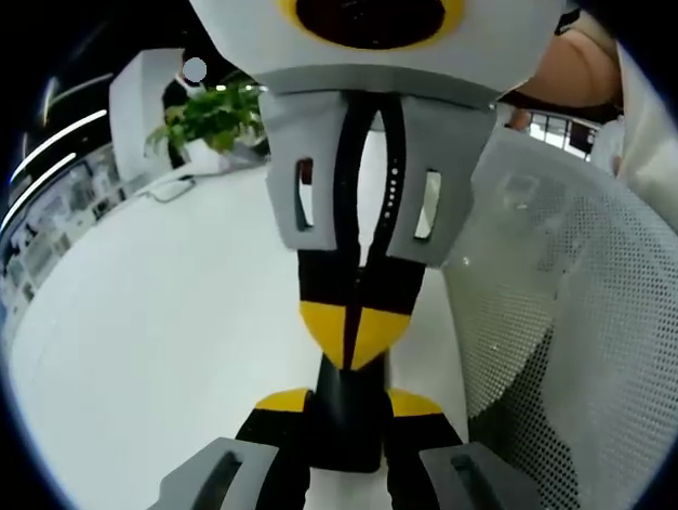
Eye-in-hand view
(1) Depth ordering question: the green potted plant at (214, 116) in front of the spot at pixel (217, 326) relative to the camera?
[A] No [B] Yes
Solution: [A]
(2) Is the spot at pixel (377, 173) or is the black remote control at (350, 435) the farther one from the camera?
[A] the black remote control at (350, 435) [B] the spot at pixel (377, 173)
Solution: [B]
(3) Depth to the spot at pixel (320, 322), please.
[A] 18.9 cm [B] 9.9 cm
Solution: [B]
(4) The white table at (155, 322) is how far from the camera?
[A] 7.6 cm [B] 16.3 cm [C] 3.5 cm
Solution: [B]
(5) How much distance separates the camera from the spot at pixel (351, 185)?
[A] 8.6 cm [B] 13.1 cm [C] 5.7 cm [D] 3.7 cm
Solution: [A]
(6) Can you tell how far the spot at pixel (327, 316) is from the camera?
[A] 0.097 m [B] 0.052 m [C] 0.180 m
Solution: [A]
